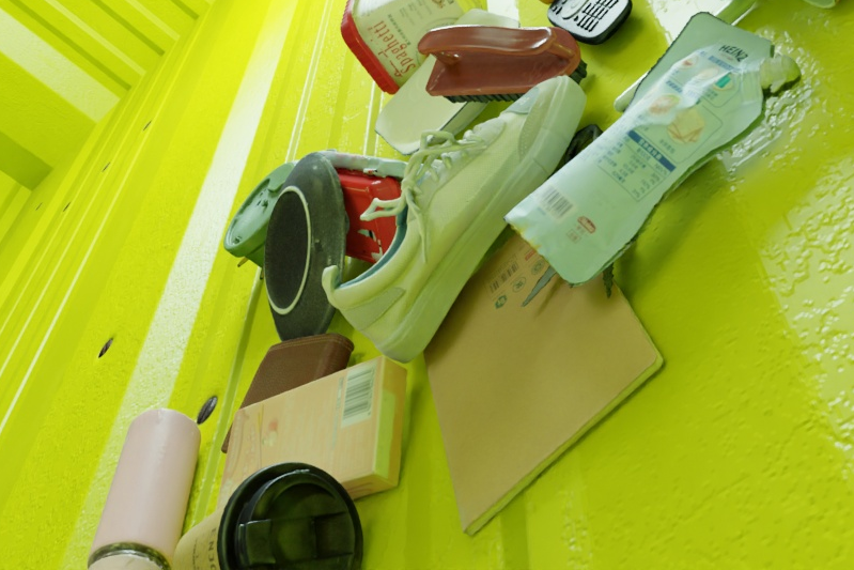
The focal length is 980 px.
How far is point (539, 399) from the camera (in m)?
0.611
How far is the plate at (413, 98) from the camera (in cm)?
93.8
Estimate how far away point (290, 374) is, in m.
0.766
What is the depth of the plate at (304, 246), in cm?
86.3
